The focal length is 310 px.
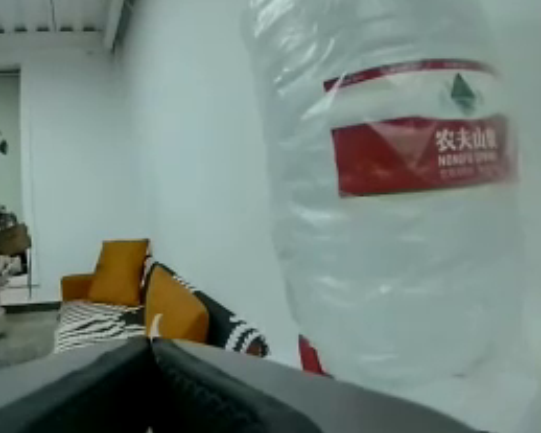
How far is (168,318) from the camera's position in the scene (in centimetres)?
110.2

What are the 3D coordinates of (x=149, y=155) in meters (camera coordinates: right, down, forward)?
(-0.782, -0.399, 1.948)

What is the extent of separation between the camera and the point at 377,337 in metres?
0.275

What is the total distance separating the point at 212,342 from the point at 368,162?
96.2 cm

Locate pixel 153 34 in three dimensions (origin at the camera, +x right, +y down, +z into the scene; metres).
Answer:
(-0.652, -1.115, 1.644)

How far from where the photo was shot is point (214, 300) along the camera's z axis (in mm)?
1248

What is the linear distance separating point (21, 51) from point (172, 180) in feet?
7.777

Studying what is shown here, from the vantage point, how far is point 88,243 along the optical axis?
8.502 ft

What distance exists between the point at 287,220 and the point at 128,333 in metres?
1.418

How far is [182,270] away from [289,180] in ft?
4.484

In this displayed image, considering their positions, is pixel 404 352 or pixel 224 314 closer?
pixel 404 352

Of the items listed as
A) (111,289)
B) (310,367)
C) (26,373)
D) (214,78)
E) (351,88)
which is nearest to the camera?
(26,373)

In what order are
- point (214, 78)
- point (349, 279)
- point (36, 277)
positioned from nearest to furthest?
point (349, 279)
point (214, 78)
point (36, 277)

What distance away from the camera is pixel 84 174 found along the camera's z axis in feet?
8.340

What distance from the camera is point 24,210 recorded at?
2279 millimetres

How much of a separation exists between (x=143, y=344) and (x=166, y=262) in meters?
1.848

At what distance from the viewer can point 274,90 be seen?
1.044ft

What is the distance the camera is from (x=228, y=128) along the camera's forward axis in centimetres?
103.5

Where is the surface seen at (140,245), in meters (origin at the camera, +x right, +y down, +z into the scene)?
(-0.890, 0.221, 2.093)

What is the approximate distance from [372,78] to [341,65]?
0.028m

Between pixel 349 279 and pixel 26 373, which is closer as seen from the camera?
pixel 26 373

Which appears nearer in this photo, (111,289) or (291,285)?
(291,285)

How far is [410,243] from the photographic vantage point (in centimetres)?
25.3
